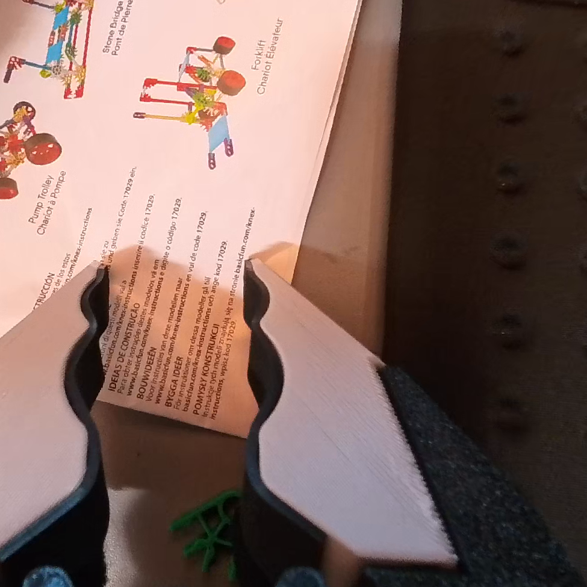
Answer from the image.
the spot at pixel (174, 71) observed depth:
6.5 inches.
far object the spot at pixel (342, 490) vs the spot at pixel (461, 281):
The spot at pixel (461, 281).
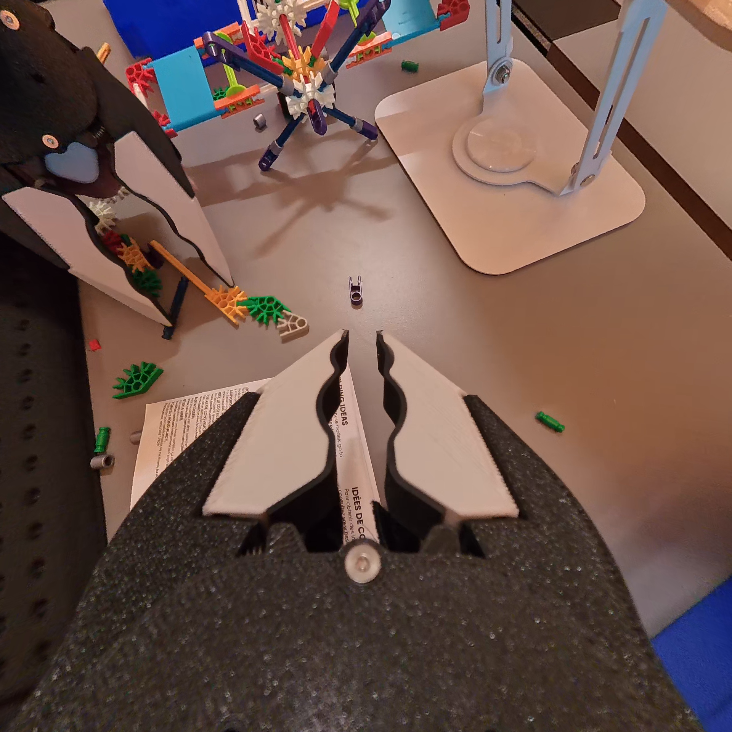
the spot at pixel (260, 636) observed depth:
1.7 inches.
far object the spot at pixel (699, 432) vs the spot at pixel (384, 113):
The spot at pixel (384, 113).
